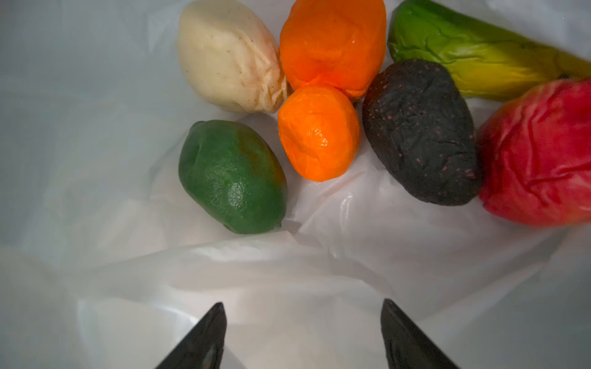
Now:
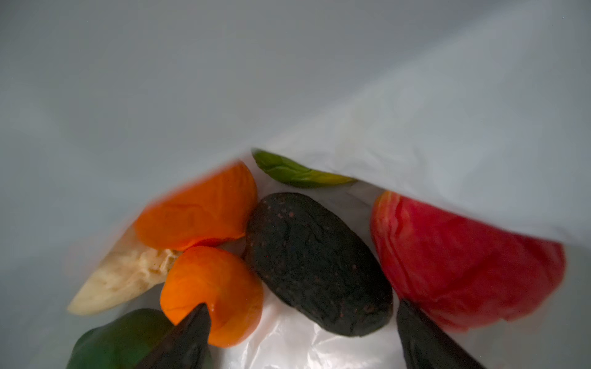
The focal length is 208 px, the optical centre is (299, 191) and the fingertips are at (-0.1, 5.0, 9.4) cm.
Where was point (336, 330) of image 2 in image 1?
[425, 184]
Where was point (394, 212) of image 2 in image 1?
[545, 100]
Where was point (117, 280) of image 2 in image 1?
[248, 77]
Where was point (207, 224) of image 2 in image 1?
[356, 50]
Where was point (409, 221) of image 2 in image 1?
[561, 109]
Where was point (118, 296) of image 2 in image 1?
[242, 92]
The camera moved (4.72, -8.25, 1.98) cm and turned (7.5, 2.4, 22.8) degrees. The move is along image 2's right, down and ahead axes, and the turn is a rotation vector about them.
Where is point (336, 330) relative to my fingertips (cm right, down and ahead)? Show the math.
Same point in image 1: (425, 184)
Lens distortion: small
Corrected for the turn = (425, 184) rotated by (-7.5, -2.4, -22.8) degrees = (406, 165)
Parallax in y = 165 - 330 = -165 px
Pixels from centre = 165 - 191 = -26 px
Depth = (focal length * move down - pixels from centre * move ahead) / parallax = (208 * (-8.25) - (-26) * 1.98) / (-165) = (-1716 - (-51.48)) / (-165) = -1664.52 / (-165) = 10.1 cm
Right of the camera ≈ 1.8 cm
Down from the camera ≈ 6.3 cm
Offset = (right, down, depth) - fingertips = (1.8, 6.3, 10.1) - (-0.1, 5.0, 9.4) = (1.9, 1.3, 0.7) cm
Between the fingers? maybe
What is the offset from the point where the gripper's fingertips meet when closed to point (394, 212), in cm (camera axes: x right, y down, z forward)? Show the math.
Same point in image 1: (545, 100)
Lens distortion: small
Corrected for the turn = (545, 100) rotated by (-7.5, -2.4, -22.8) degrees = (467, 58)
Parallax in y = 58 - 212 = -154 px
Pixels from centre = 58 - 191 = -133 px
Depth = (focal length * move down - pixels from centre * move ahead) / parallax = (208 * (-8.25) - (-133) * 1.98) / (-154) = (-1716 - (-263.34)) / (-154) = -1452.66 / (-154) = 9.4 cm
Right of the camera = (x - centre x) * depth / focal length = (394 - 299) * 9.4 / 208 = 4.3 cm
Down from the camera = (y - centre y) * depth / focal length = (212 - 191) * 9.4 / 208 = 0.9 cm
Offset = (right, down, depth) - fingertips = (4.3, 0.9, 9.4) - (-0.1, 5.0, 9.4) = (4.4, -4.1, 0.0) cm
Between the fingers? no
